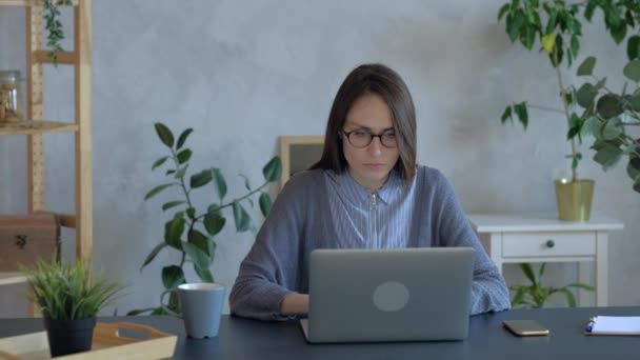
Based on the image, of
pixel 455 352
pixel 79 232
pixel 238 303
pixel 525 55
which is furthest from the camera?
pixel 525 55

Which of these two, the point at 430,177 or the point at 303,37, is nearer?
the point at 430,177

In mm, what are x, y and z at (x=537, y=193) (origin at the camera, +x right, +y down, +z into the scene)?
(948, 57, 4633)

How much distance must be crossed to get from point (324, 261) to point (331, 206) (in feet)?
2.37

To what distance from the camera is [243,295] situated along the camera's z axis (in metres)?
2.54

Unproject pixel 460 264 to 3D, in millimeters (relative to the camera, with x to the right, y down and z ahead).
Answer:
(287, 173, 2166)

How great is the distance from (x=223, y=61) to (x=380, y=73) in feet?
5.67

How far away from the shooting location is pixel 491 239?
13.7 ft

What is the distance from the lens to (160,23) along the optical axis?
4363 millimetres

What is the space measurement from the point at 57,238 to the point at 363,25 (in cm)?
156

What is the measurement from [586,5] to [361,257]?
101 inches

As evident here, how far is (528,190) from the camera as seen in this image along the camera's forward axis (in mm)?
4625

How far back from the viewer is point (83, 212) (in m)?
3.84

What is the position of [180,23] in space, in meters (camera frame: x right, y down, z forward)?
(-0.57, -0.64, 4.38)

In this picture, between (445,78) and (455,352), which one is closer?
(455,352)

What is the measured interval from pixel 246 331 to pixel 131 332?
0.25 m

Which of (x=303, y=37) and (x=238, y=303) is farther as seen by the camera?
(x=303, y=37)

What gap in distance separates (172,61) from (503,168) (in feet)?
4.89

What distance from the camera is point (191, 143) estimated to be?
4.43 metres

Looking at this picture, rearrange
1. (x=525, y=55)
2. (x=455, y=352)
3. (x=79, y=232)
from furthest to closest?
(x=525, y=55), (x=79, y=232), (x=455, y=352)

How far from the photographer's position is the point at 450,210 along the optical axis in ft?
9.32

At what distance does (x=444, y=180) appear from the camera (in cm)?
290

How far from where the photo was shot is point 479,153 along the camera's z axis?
15.0 ft
